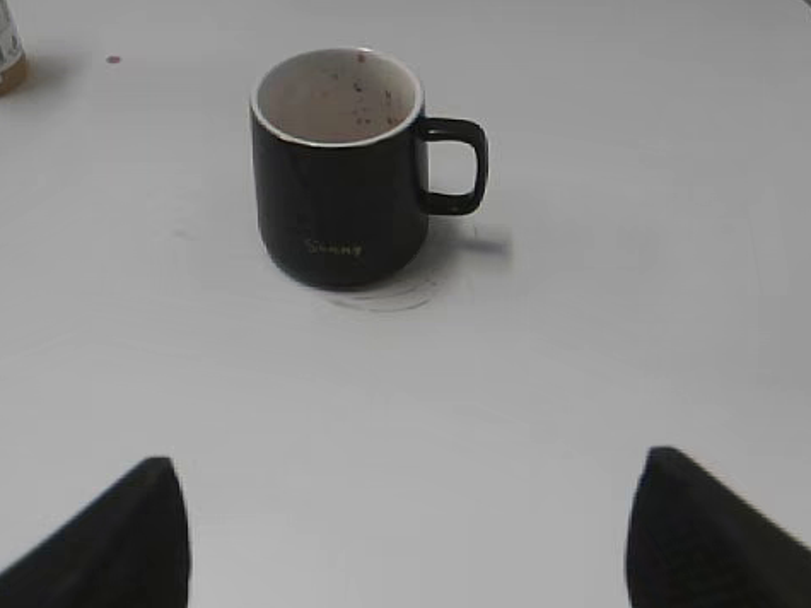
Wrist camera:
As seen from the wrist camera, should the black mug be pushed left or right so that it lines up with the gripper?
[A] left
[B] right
B
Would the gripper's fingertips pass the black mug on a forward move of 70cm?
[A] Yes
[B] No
A
